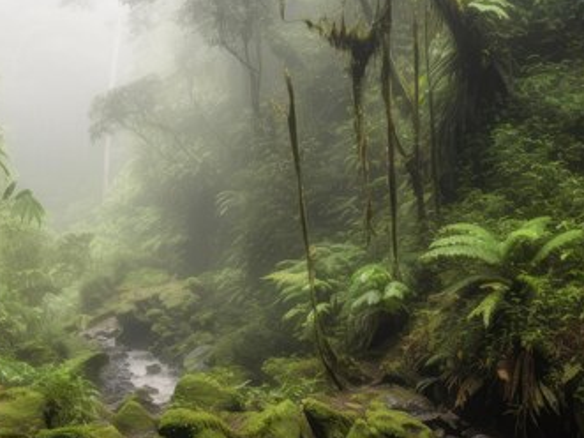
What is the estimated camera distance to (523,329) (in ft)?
19.2

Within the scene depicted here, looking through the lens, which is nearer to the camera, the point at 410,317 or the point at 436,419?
the point at 436,419

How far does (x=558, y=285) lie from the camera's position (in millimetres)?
6251

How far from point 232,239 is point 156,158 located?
23.4ft

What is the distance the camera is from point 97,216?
24.8 meters

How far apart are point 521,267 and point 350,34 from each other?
291 cm

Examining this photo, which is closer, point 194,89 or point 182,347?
point 182,347

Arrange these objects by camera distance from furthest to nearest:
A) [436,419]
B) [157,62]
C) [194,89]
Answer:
[157,62], [194,89], [436,419]

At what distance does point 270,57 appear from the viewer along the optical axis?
770 inches

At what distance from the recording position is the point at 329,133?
47.0 ft

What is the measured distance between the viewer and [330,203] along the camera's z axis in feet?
40.5

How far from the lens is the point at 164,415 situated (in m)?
5.42

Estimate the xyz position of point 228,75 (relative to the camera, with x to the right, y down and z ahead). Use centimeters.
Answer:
(-228, -509, 2135)

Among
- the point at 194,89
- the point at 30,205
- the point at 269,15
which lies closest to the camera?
the point at 30,205

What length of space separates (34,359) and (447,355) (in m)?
6.77

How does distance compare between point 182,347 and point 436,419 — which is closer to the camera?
point 436,419

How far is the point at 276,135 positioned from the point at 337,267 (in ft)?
21.6

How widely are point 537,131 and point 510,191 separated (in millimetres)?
1095

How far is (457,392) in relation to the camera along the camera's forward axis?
614 cm

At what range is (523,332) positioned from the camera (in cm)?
577

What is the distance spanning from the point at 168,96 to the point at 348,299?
1539 cm

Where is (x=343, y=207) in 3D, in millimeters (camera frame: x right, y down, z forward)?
(891, -213, 11461)

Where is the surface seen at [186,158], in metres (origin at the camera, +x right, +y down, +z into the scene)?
(-3.58, -2.05, 20.10)
